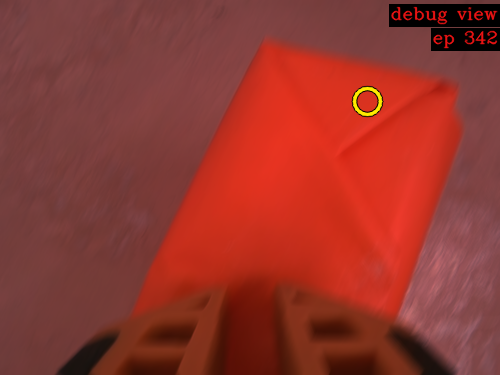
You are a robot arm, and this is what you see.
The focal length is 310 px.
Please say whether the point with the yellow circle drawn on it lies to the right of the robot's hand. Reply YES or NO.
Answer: YES
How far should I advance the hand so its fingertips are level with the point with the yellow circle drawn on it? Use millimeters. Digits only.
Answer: 36
